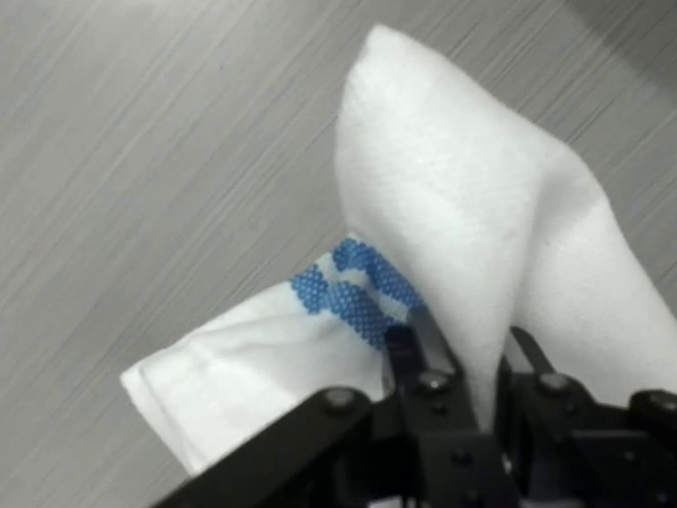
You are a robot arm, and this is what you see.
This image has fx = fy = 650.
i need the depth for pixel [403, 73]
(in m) 0.154
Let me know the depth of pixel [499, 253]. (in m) 0.146
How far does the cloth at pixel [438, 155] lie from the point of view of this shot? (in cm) 15.0
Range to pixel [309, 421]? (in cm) 11.2
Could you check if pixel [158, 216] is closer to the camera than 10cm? no
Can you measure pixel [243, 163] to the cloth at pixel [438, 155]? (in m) 0.129
